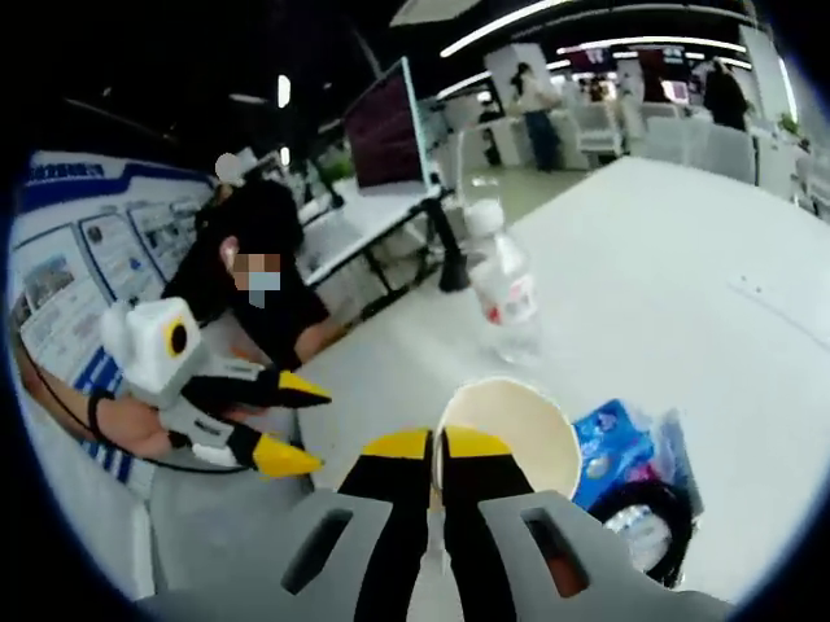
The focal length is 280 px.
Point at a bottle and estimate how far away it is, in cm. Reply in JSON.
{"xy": [502, 284], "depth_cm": 22.7}
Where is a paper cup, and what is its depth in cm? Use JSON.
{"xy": [499, 407], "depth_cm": 11.9}
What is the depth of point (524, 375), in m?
0.28
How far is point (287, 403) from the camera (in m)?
0.20
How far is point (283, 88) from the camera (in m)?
2.39
